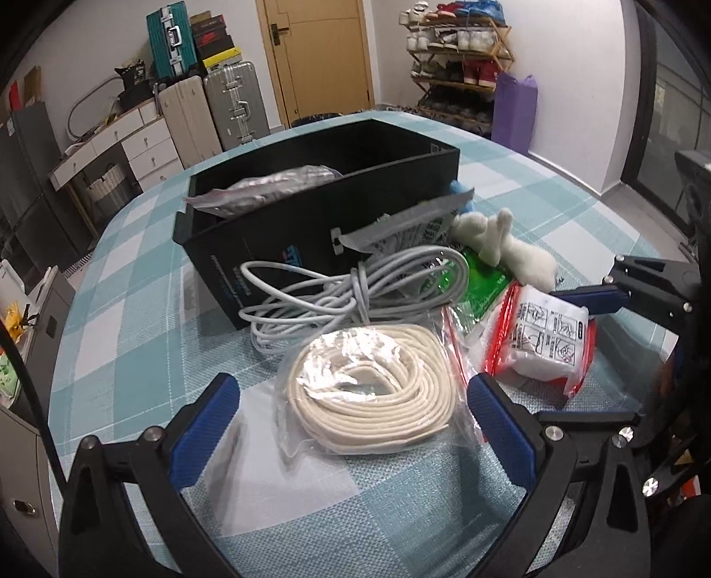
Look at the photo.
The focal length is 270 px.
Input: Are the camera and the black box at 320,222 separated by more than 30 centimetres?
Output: No.
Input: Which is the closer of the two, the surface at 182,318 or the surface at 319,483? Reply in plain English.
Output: It looks like the surface at 319,483 is nearer.
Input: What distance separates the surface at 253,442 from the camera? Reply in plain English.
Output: Around 11.9 centimetres.
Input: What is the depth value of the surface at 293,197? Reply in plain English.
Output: Approximately 12.7 centimetres.
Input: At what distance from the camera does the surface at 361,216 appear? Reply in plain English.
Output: Roughly 15.5 centimetres from the viewpoint.
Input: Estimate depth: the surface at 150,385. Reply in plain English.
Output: About 14.2 centimetres from the camera.
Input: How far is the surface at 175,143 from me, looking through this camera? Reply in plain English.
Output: It's roughly 130.4 centimetres from the lens.
